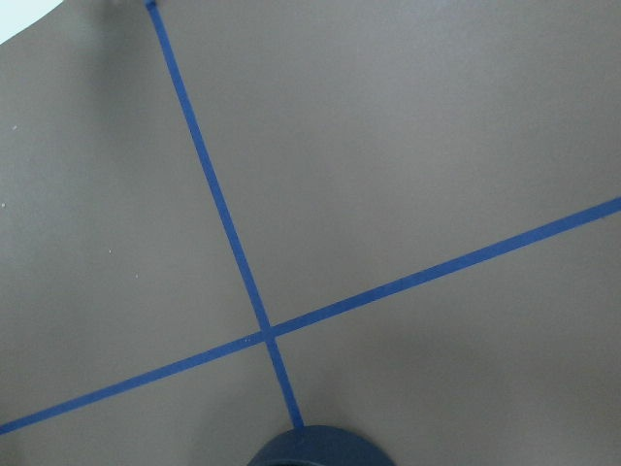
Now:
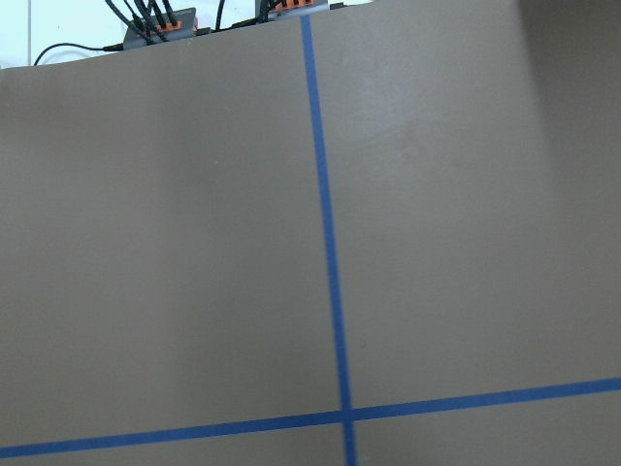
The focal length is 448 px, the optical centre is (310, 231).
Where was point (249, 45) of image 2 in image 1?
out of view
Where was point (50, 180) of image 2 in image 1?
[300, 51]
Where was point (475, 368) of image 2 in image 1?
out of view
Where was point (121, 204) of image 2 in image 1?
[387, 47]
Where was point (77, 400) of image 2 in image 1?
[411, 256]
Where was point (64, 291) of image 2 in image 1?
[357, 154]
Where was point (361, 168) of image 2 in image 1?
out of view
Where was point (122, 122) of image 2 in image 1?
out of view
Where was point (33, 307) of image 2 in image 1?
[329, 180]
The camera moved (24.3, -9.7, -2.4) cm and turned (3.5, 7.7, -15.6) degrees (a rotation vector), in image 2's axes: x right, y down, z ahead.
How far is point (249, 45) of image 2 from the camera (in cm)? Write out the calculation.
Match in image 1: out of view, so can't triangulate
Estimated depth ~ 46.5 cm
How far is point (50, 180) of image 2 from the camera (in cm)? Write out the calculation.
Match in image 1: (300, 51)
Lens distortion: small
Corrected for the turn = (300, 51) rotated by (-3.5, -7.7, 15.6) degrees = (285, 77)
Parallax in x = 285 - 50 = 235 px
Pixels from centre = 285 - 310 = -25 px
Depth = (focal length * move right - pixels from centre * move ahead) / parallax = (448 * 24.3 - (-25) * (-2.4)) / 235 = (10886.4 - 60) / 235 = 10826.4 / 235 = 46.1 cm
